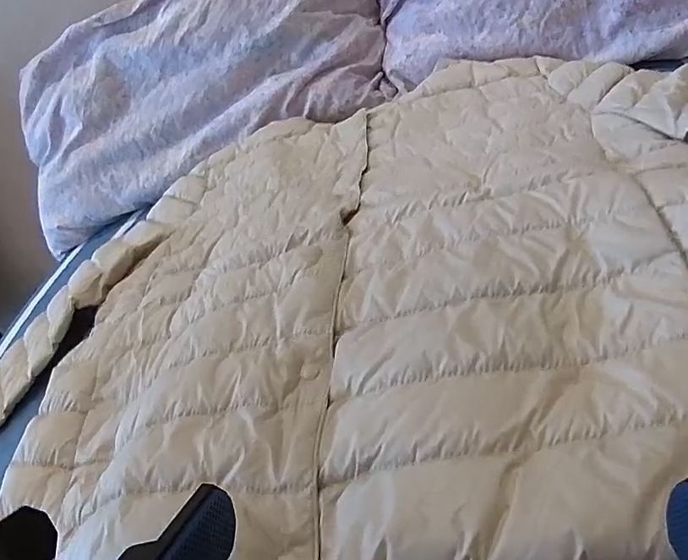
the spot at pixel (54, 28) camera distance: 0.763 m.
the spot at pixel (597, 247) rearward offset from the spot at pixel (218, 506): 0.134 m.
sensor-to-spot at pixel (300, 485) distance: 0.208 m.
